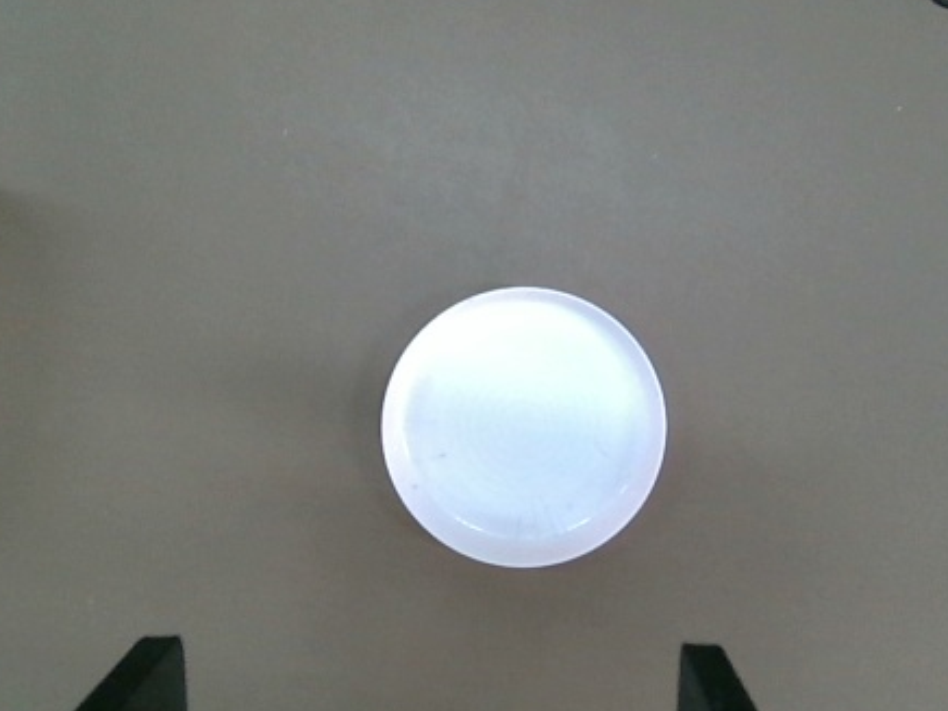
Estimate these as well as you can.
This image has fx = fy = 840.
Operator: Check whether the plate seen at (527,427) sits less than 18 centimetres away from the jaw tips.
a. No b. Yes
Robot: a. No
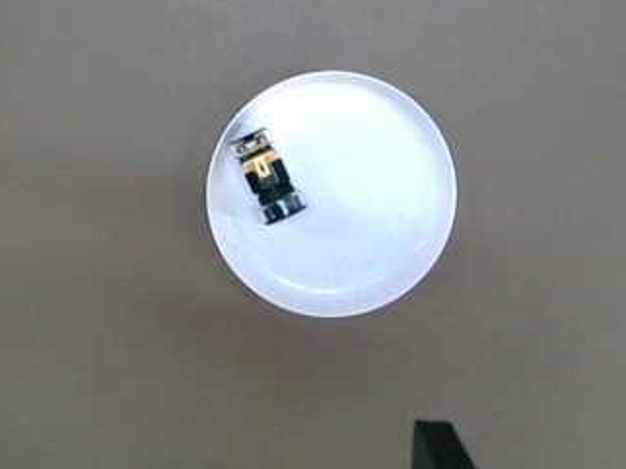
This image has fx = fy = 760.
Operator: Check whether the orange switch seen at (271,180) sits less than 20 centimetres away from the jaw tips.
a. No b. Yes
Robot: a. No
